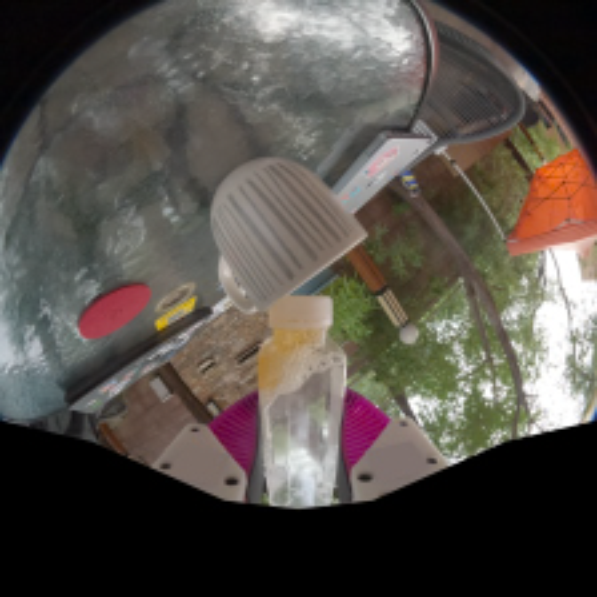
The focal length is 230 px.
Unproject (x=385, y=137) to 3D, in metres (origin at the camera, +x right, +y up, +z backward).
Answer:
(0.094, 0.176, -0.198)

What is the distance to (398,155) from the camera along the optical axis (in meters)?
0.276

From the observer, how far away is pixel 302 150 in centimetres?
17.0

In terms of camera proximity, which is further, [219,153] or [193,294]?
[193,294]

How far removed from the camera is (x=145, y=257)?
0.158 metres

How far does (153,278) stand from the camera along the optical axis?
0.199 meters

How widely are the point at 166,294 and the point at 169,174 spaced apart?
191 millimetres

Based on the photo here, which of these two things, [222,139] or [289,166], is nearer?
[222,139]

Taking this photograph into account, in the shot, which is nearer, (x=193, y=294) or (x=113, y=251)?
(x=113, y=251)

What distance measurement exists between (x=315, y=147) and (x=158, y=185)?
0.455 ft

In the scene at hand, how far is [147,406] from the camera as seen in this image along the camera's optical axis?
3232mm

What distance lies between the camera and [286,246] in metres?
0.121

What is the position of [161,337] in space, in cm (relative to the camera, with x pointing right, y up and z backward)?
(-24.2, -7.0, -35.1)

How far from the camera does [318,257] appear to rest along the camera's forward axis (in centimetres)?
11.9

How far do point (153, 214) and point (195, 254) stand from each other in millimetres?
102

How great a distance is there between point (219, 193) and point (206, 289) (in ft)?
0.793

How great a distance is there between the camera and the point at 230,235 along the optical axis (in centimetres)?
13.6
